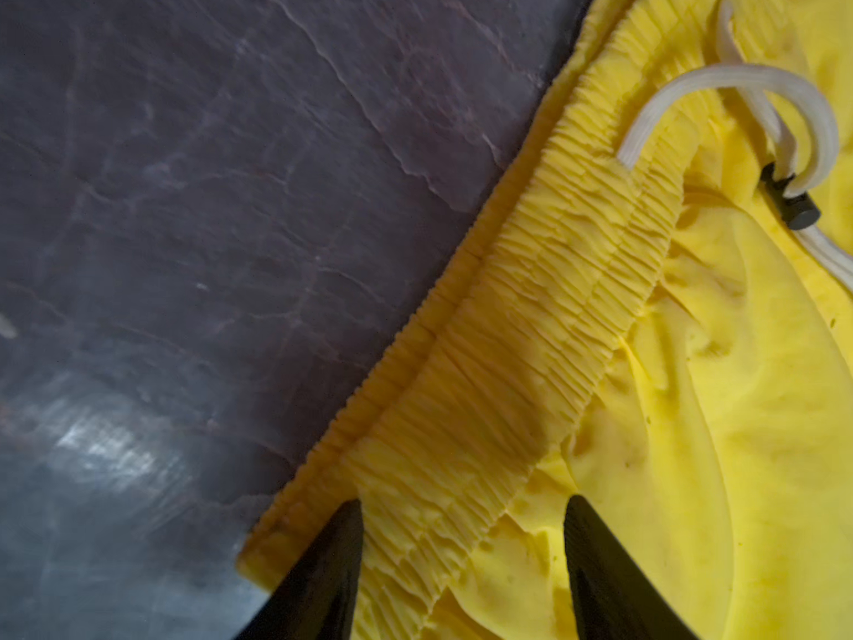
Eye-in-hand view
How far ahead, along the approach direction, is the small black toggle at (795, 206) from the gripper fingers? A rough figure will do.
6 centimeters
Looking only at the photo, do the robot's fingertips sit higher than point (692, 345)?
no
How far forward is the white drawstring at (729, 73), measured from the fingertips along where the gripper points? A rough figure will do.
6 centimeters
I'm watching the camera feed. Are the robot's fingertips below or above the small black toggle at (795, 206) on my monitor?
below
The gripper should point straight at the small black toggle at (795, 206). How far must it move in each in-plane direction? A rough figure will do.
11 centimeters to the right, then 6 centimeters up
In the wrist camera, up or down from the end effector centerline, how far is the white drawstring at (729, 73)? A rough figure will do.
10 centimeters up
